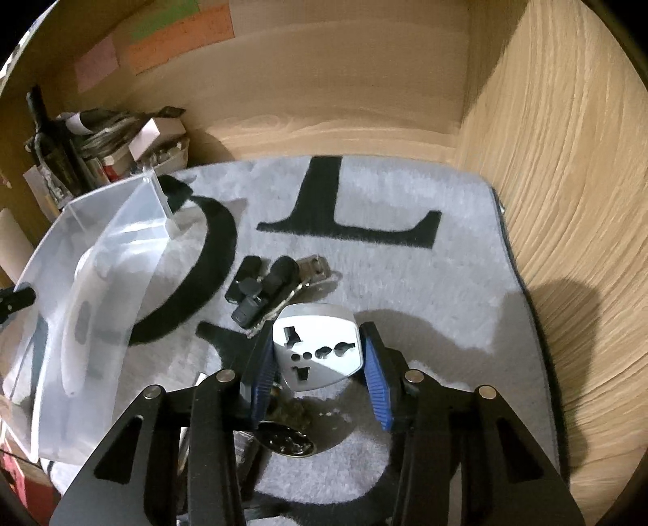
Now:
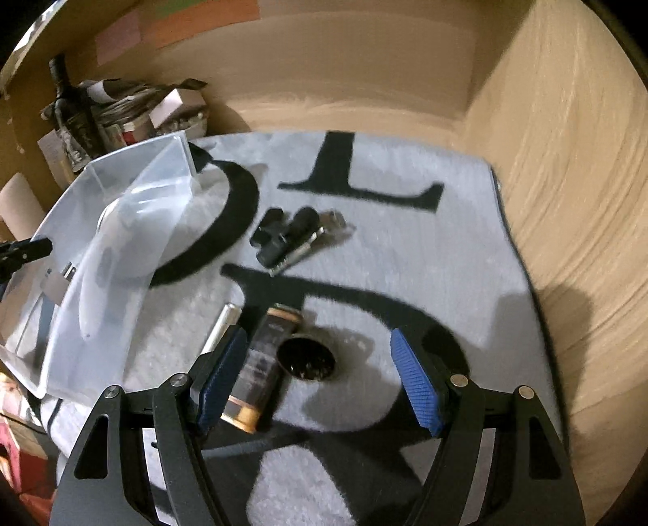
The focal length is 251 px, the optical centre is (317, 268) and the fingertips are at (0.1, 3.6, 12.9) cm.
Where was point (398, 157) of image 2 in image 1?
[390, 183]
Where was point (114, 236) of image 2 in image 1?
[90, 288]
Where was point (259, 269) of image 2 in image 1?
[235, 329]
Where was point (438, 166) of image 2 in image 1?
[434, 191]
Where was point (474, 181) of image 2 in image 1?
[474, 206]
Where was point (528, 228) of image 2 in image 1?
[536, 260]
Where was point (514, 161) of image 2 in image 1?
[518, 178]
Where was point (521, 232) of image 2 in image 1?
[528, 263]
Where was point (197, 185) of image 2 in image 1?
[174, 227]
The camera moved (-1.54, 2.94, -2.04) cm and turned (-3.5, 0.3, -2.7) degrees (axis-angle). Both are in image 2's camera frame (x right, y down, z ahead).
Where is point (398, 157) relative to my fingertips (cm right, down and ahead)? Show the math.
In image 1: (390, 183)
Lens distortion: too large to triangulate
Depth ≈ 27.0 cm
Right of the camera ≈ 9.8 cm
Down from the camera ≈ -13.4 cm
From the fingertips = (right, down, depth) − fingertips = (9.8, -13.4, 27.0) − (0.1, 3.6, 12.9) = (9.7, -17.0, 14.1) cm
Between the fingers? no
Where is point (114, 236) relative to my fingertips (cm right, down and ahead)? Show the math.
In image 1: (90, 288)
Lens distortion: too large to triangulate
Depth ≈ 17.7 cm
Right of the camera ≈ -19.2 cm
Down from the camera ≈ -3.0 cm
From the fingertips = (right, down, depth) − fingertips = (-19.2, -3.0, 17.7) − (0.1, 3.6, 12.9) = (-19.3, -6.6, 4.8) cm
Between the fingers? no
